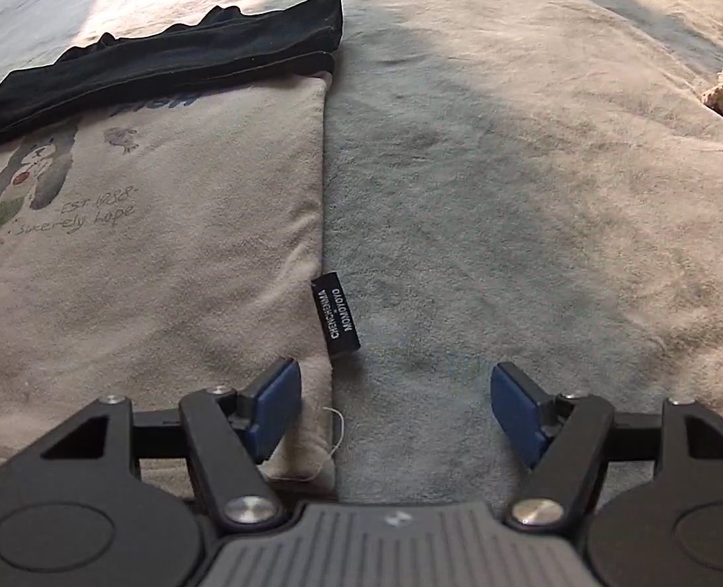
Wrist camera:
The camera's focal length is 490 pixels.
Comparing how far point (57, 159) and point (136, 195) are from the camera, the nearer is point (136, 195).
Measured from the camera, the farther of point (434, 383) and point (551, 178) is point (551, 178).
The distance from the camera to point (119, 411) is 81mm.
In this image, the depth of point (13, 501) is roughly 52mm.
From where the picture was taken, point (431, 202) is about 239mm away.
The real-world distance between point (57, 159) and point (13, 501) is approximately 336mm.
